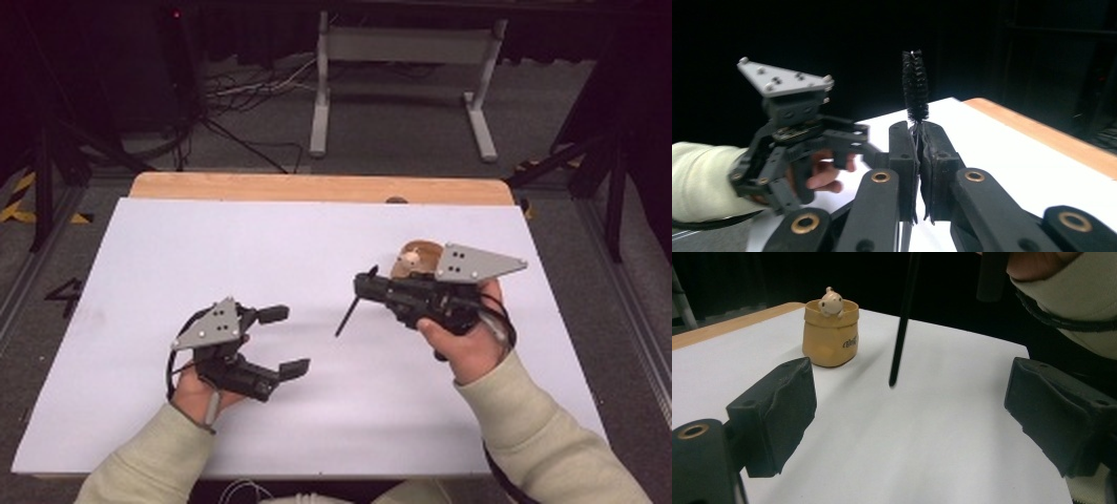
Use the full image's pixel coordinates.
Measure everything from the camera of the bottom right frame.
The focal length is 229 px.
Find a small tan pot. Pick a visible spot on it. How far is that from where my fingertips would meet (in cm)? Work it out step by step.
Where the fingertips would meet: pixel (915, 382), depth ≈ 11.2 cm
Small tan pot: pixel (831, 333), depth ≈ 30.2 cm
Forward = object depth − fingertip depth = 30.2 − 11.2 = 19.0 cm
Right of the fingertips ≈ -9.4 cm
Down from the fingertips ≈ -6.1 cm
Distance = √(forward² + right² + down²) = √(19.0² + (-9.4)² + (-6.1)²) = 22.1 cm
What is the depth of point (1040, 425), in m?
0.079
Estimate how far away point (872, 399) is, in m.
0.280
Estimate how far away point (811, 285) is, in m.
1.046
